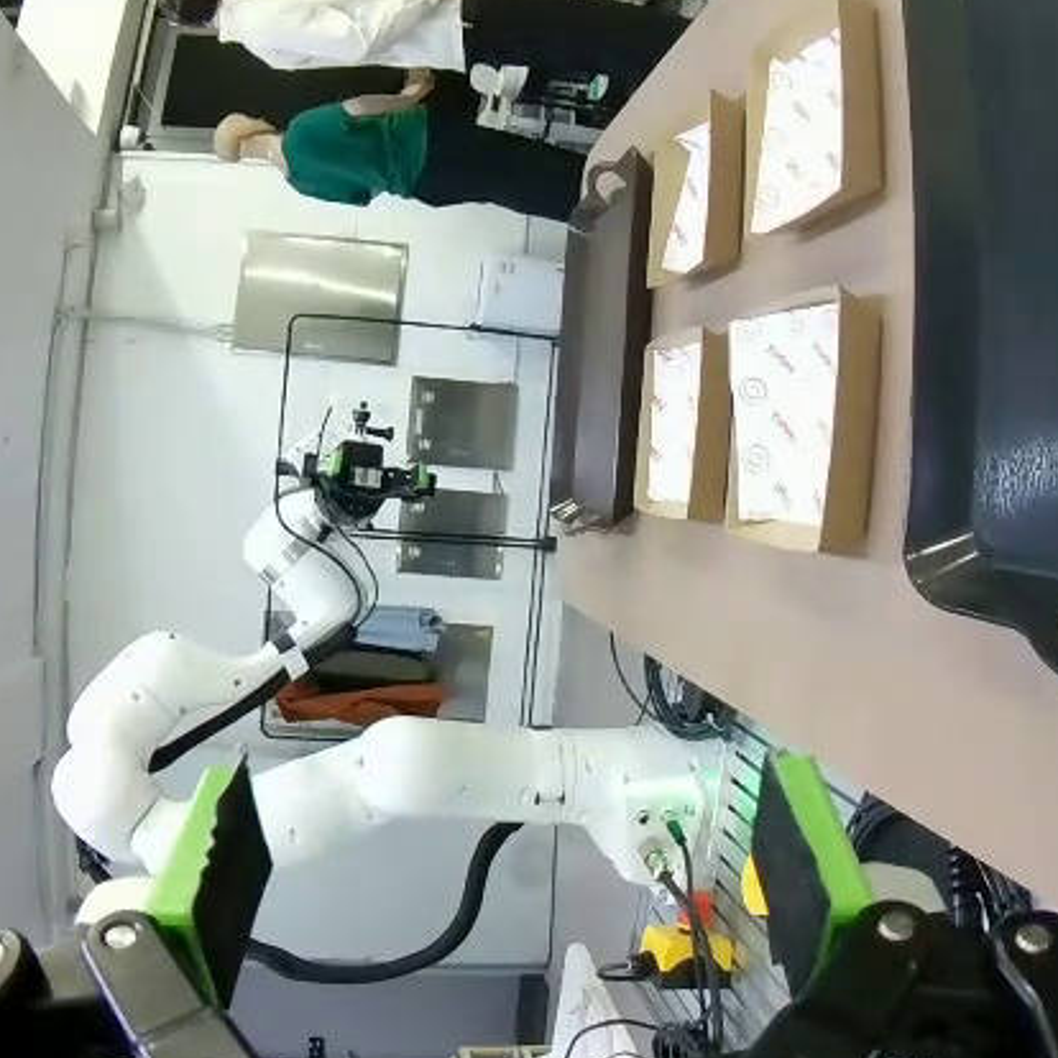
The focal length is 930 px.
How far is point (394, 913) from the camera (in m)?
4.26
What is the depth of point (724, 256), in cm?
65.9
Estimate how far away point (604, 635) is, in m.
3.63
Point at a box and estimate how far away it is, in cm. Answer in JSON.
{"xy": [803, 359], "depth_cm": 51.0}
